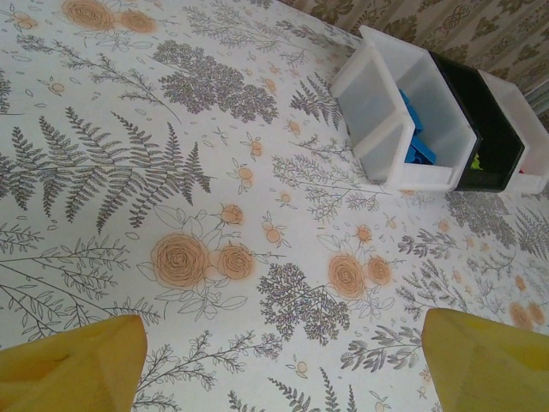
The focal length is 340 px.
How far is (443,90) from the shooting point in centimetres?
40.0

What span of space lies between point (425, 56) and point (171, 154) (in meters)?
0.347

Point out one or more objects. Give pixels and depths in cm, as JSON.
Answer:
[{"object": "table", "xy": [171, 129], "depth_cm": 28.1}, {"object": "containers", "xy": [377, 129], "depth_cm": 35.3}]

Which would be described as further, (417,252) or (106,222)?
(417,252)

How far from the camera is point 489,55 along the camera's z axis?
2.077 ft

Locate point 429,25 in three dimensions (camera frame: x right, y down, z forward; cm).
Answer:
(25.5, -30.4, 55.5)

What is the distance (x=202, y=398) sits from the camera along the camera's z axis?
0.661ft

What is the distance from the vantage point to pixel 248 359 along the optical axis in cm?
22.5

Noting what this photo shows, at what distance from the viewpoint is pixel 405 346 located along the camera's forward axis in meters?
0.295

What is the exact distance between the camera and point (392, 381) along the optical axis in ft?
0.890

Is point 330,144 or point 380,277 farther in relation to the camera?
point 330,144

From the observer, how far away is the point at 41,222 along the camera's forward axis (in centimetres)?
20.3

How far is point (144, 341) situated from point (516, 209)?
0.603 metres

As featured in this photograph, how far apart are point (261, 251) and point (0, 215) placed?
17.0 centimetres

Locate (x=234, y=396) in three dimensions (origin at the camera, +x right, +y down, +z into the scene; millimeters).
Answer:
(-27, 120, 211)

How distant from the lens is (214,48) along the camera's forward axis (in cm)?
35.4

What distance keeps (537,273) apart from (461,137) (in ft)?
0.819

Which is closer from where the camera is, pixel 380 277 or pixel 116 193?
pixel 116 193
